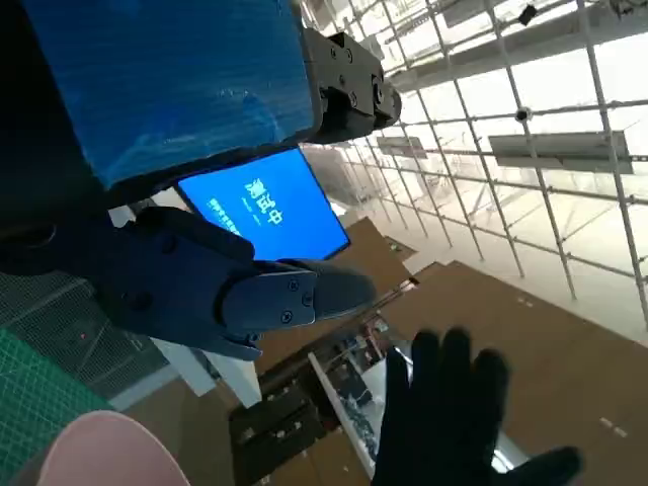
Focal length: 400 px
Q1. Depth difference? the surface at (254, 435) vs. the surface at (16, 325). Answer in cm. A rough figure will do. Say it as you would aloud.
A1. one hundred forty-two centimetres

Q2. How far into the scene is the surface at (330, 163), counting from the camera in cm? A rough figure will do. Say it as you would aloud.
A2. five hundred sixty-three centimetres

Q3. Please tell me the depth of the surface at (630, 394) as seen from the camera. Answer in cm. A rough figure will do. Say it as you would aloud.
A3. two hundred twenty-eight centimetres

